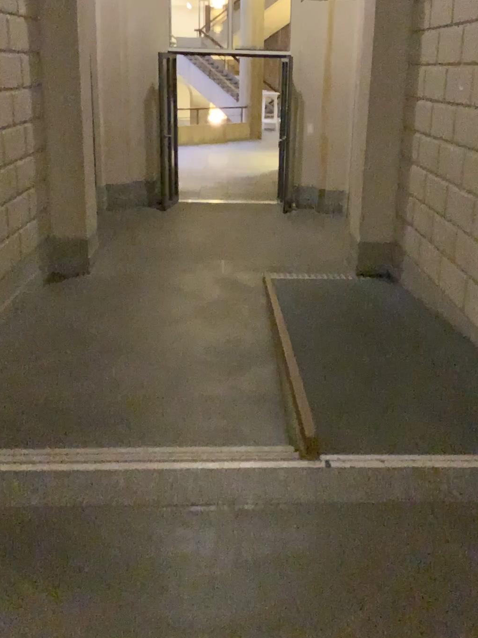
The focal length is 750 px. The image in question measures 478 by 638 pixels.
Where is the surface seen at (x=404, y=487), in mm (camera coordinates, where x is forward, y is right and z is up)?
(2960, 646, -656)

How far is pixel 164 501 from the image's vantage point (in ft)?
9.37

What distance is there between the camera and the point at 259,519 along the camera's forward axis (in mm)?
2768

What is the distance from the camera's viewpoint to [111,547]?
8.55 ft

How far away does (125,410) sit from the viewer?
4.53 m

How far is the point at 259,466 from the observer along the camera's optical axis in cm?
311

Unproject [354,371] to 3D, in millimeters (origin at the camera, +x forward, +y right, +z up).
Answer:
(4283, 659, -295)

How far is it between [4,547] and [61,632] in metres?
0.48

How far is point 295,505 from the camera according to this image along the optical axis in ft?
9.34

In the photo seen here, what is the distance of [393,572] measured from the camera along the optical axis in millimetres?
2485

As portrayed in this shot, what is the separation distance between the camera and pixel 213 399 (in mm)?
4649

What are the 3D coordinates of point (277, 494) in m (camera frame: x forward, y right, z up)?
(2.92, 0.15, -0.67)

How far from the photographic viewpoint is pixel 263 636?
2.22 metres
